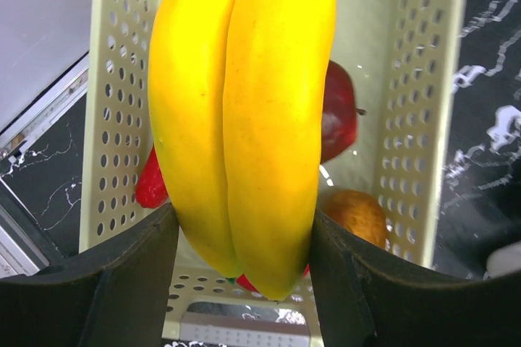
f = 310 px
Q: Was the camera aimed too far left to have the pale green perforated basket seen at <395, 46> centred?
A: yes
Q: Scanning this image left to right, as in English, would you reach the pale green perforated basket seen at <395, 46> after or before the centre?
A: after
